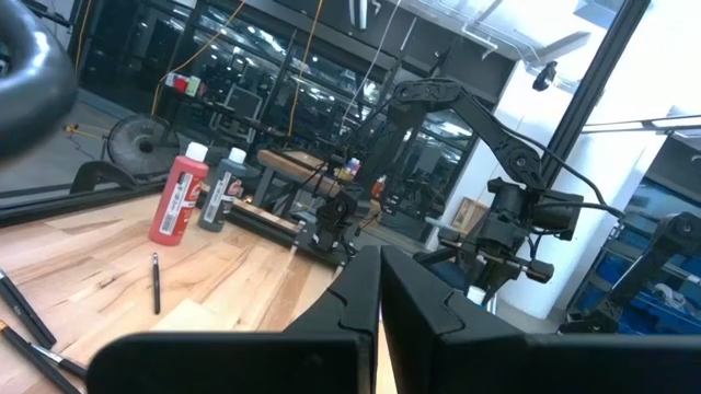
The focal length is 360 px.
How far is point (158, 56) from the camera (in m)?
4.07
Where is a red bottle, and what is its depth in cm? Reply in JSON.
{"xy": [188, 171], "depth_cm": 53.1}
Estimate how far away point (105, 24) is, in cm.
400.8
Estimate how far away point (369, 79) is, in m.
4.21
